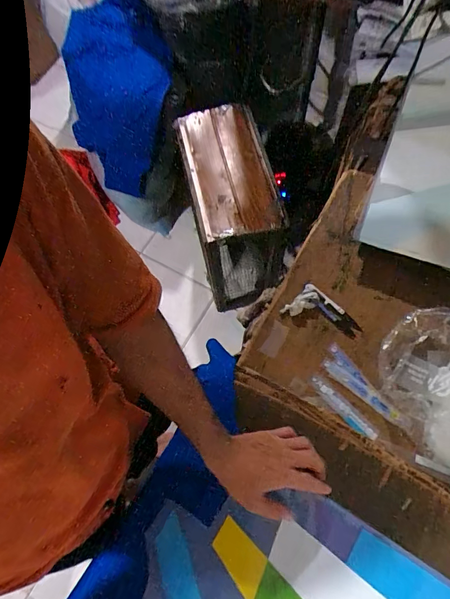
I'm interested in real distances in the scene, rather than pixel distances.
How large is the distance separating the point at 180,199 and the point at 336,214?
977mm

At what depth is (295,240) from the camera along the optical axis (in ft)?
3.671

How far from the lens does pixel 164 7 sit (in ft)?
3.789

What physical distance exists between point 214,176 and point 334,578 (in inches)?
36.88

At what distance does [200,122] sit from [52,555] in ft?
3.596

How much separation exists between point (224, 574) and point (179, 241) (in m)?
1.317

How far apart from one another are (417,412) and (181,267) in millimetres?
1237

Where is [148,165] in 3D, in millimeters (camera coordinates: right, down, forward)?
(-322, -564, 1507)

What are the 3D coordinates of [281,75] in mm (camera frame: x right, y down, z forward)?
(242, -971, 1561)

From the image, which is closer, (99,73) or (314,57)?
(99,73)

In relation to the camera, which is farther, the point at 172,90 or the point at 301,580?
the point at 172,90

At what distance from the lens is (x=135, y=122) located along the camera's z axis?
1412 mm

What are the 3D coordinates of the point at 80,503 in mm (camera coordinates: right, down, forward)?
(-146, 206, 366)

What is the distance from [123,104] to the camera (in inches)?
54.28

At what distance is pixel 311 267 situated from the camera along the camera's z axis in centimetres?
66.8

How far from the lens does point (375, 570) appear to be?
491mm

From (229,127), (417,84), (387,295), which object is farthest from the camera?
(229,127)

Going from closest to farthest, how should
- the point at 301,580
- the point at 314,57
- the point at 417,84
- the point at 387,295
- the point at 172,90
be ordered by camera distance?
the point at 301,580
the point at 387,295
the point at 417,84
the point at 172,90
the point at 314,57

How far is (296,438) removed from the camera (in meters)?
0.515

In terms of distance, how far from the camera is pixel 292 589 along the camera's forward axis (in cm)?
48.9

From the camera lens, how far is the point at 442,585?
0.485 meters

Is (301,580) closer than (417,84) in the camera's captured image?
Yes

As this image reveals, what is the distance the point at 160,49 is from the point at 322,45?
66.7 centimetres
